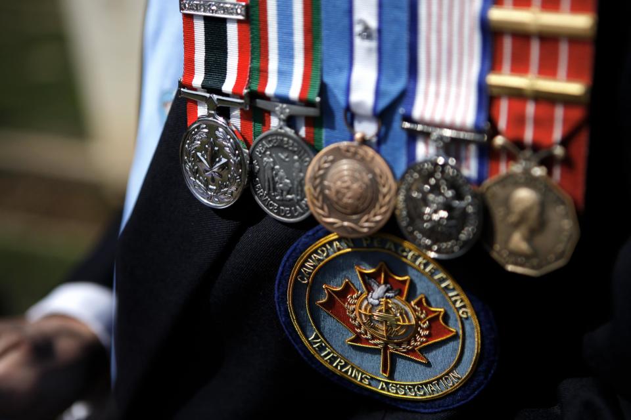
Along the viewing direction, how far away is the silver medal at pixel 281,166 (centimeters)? Approximately 37.1 cm
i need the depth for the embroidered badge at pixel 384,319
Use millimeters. Approximately 380 mm
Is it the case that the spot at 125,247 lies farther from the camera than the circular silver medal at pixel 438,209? Yep
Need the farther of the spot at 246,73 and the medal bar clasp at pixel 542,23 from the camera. The spot at 246,73
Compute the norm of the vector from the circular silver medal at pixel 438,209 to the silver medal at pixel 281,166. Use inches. Approximately 2.6 in
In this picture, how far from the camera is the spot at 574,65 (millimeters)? Approximately 316 mm
